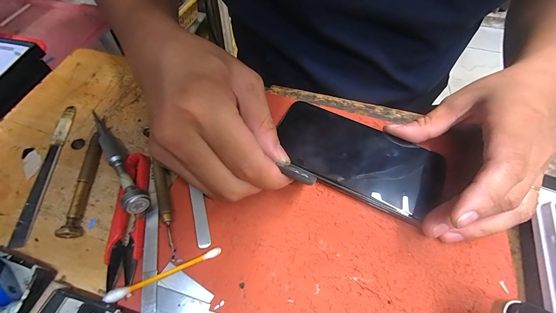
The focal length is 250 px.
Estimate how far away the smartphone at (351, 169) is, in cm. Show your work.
Opposite edges: (277, 128), (440, 195)
Physical size parallel to the image plane ≈ 14.9 cm
Size in the image = √((440 - 277)² + (195 - 128)²) = 176 px
Depth = focal length · physical size / size in the image = 250 · 14.9 / 176 = 21.2 cm
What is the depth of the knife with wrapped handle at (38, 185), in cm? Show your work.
Opposite edges: (73, 105), (15, 248)
Physical size parallel to the image plane ≈ 12.6 cm
Size in the image = √((73 - 15)² + (248 - 105)²) = 154 px
Depth = focal length · physical size / size in the image = 250 · 12.6 / 154 = 20.5 cm
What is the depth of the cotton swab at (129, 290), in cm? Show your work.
Opposite edges: (102, 301), (220, 247)
Physical size parallel to the image plane ≈ 8.5 cm
Size in the image = √((220 - 102)² + (301 - 247)²) = 130 px
Depth = focal length · physical size / size in the image = 250 · 8.5 / 130 = 16.3 cm
